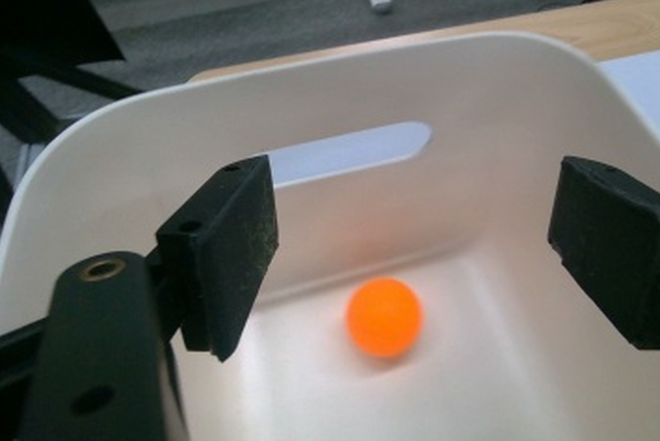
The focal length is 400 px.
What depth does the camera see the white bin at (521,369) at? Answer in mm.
~222 mm
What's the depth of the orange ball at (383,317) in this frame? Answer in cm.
~21.3 cm
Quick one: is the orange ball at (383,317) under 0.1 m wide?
yes
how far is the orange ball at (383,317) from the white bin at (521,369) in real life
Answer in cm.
~8.2 cm
